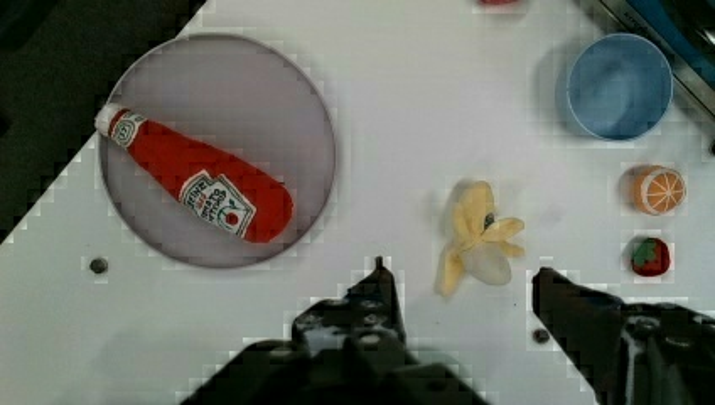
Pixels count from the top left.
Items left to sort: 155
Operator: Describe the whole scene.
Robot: A white table is seen from above, with a red Heinz ketchup bottle lying on a round grey plate at the left. A peeled banana toy sits near the middle, and a blue cup, an orange half and a strawberry are on the right. Black gripper fingers reach in from the bottom edge.
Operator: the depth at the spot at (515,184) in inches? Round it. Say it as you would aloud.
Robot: twenty-two inches
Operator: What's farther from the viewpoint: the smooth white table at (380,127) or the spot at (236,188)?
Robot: the smooth white table at (380,127)
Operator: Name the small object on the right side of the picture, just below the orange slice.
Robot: A toy strawberry
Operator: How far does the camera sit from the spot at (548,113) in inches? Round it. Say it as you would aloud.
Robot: twenty-two inches
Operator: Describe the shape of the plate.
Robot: The plate is round and flat.
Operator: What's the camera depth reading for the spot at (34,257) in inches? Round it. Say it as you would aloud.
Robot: twenty-one inches
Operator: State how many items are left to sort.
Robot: 155 items
